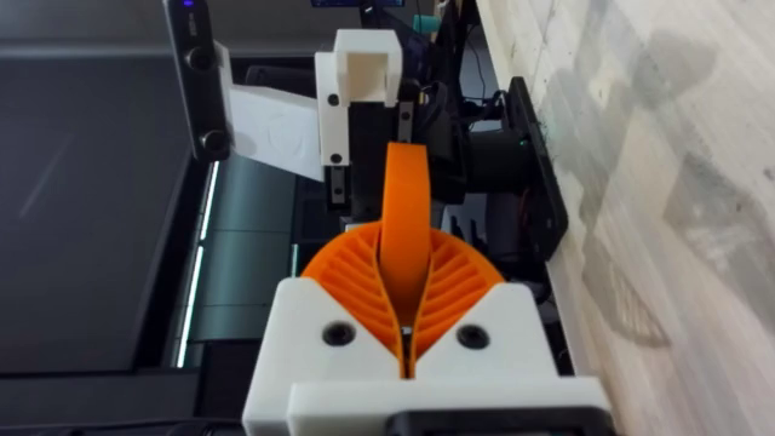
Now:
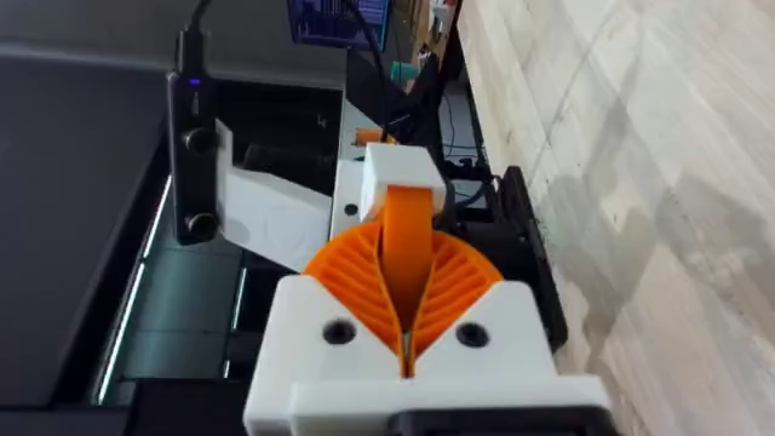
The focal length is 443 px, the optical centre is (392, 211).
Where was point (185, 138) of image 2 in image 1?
[187, 58]
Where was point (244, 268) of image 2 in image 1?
[294, 244]
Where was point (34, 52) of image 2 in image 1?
[80, 52]
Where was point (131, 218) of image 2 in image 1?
[183, 199]
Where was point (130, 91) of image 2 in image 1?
[169, 79]
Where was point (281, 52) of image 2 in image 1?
[306, 23]
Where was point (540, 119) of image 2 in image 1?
[537, 21]
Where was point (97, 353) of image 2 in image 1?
[167, 323]
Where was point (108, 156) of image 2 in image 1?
[156, 143]
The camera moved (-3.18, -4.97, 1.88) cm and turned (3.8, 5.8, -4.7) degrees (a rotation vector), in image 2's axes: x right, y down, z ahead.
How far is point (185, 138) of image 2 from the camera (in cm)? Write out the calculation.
Same point in image 1: (187, 58)
Lens distortion: small
Corrected for the turn = (187, 58) rotated by (-3.8, -5.8, 4.7) degrees = (148, 65)
Disparity in y = 65 - 138 = -73 px
Pixels from centre = 65 - 211 = -146 px
Depth = (focal length * move down - pixels from centre * move ahead) / disparity = (443 * (-4.97) - (-146) * 1.88) / (-73) = (-2201.71 - (-274.48)) / (-73) = -1927.23 / (-73) = 26.4 cm
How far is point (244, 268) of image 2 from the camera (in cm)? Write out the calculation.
Same point in image 1: (294, 244)
Lens distortion: small
Corrected for the turn = (294, 244) rotated by (-3.8, -5.8, 4.7) degrees = (241, 265)
Disparity in x = 241 - 244 = -3 px, too small to triangulate
Depth by eye: about 330.1 cm
